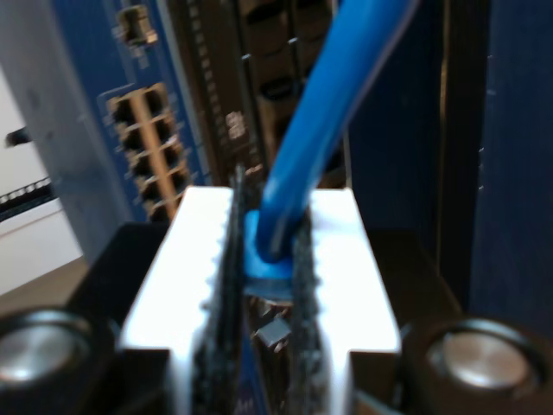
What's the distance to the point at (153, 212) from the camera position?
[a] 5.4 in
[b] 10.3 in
[b]
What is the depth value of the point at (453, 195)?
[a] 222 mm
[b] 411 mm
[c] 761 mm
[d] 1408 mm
[b]
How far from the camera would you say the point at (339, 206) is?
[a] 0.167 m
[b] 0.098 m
[b]
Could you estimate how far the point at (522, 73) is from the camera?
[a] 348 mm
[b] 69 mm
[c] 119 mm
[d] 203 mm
[a]
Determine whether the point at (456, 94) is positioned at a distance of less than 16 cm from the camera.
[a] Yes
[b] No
[b]
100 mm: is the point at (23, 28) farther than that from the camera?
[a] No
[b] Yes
[b]
